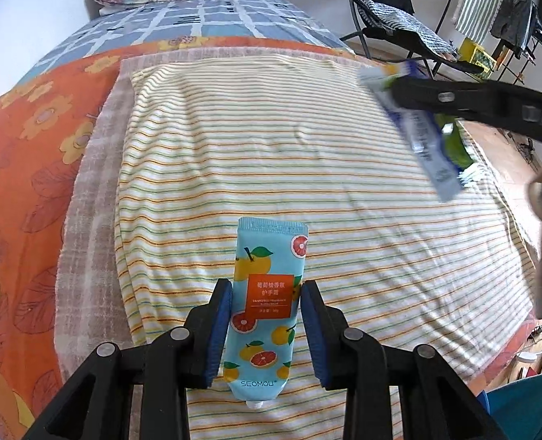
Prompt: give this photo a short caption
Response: gripper over a fruit-print tube

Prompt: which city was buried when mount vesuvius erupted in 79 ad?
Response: pompeii

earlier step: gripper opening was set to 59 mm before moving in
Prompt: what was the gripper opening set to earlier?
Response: 59 mm

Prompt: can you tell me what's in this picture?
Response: a black gripper reaches toward a light blue tube with fruit drawings on a striped cloth, while another dark gripper at the upper right is near a blurry colorful item.

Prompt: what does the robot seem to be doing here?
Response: it looks like it's lining up to pick something up from the striped cloth.

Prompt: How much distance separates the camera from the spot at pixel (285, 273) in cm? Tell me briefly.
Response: The depth is 12 cm.

